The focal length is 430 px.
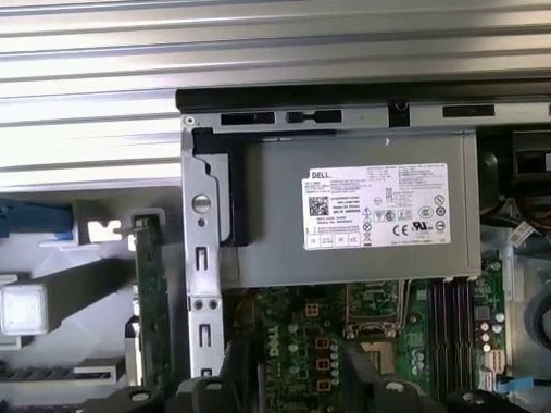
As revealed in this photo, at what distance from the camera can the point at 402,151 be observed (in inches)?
9.03

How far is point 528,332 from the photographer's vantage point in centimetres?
38.5

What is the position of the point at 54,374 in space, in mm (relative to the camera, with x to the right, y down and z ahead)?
(-188, 143, 353)

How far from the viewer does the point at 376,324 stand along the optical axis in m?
0.36

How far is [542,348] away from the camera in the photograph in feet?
1.27

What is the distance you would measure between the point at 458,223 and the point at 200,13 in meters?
0.29

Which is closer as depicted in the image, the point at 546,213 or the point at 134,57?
the point at 546,213

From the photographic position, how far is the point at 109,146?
0.38 metres

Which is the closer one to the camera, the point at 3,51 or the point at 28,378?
the point at 28,378

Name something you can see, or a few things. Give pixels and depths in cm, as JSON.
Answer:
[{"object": "ram", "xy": [147, 292], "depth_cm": 30.9}]

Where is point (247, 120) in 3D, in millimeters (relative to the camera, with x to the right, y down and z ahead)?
(-14, -43, 217)

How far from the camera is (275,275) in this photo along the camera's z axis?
22.5 centimetres

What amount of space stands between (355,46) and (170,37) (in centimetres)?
16.5

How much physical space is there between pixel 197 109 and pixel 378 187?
0.10 meters

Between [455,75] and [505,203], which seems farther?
[455,75]

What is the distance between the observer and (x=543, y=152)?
0.771 feet

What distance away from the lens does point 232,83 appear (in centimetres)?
38.3
